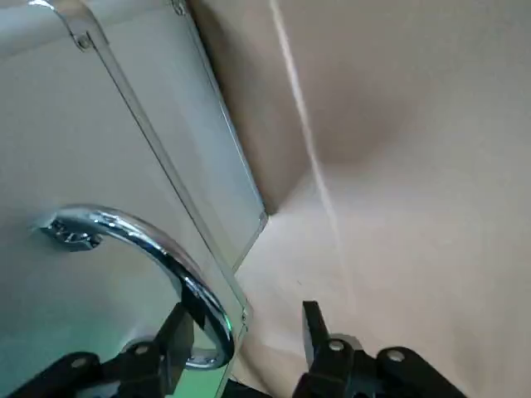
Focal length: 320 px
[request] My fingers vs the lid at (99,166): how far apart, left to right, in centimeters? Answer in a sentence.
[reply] The sideways correction needed to align the end effector with the lid at (99,166) is 9.2 cm left.
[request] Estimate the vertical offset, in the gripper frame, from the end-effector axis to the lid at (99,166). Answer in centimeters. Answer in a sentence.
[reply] The up/down move of the end effector in its own frame that lines it up with the lid at (99,166) is 7.0 cm up.
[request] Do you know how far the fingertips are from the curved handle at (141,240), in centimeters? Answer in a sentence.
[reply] The distance from the fingertips to the curved handle at (141,240) is 6.4 cm.
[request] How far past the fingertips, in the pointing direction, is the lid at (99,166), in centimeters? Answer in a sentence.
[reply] Projected onto the approach axis, the distance from the fingertips to the lid at (99,166) comes to 4.5 cm.
